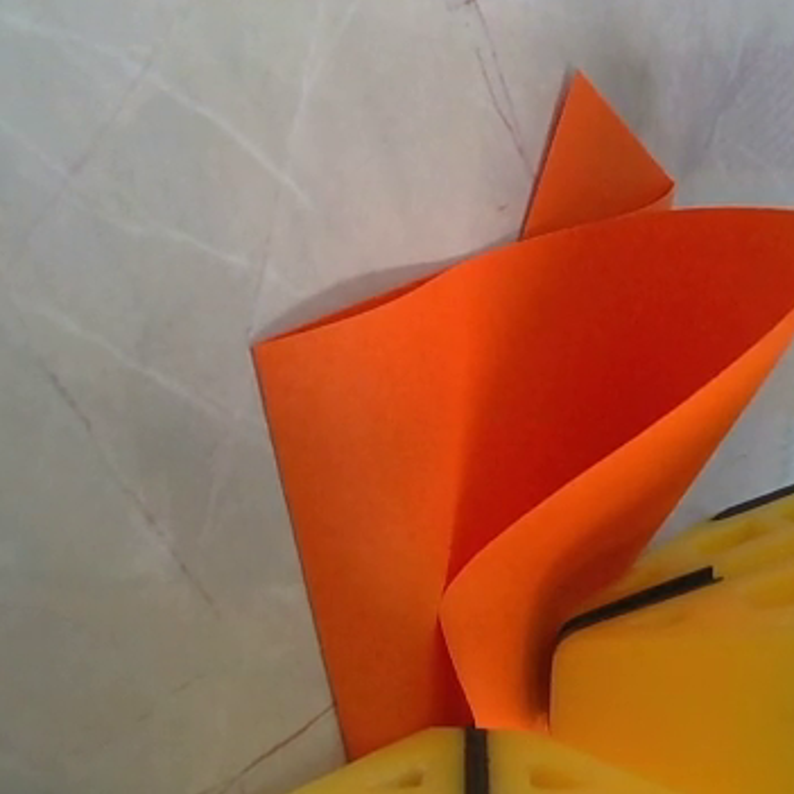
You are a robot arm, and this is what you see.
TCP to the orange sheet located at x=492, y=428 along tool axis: 0.6 in
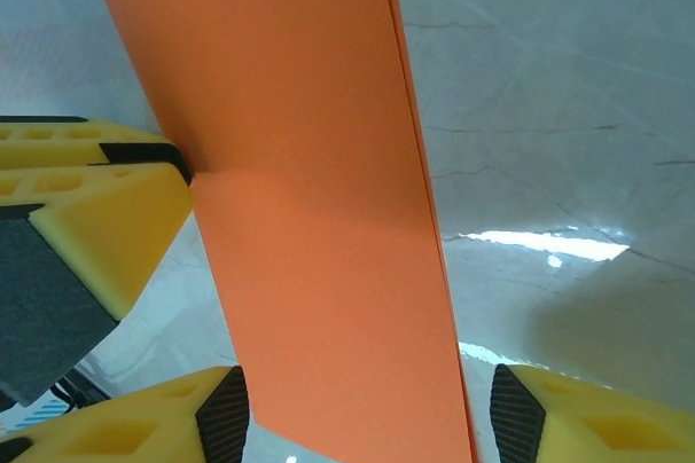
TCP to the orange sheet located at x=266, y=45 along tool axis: 1.5 in
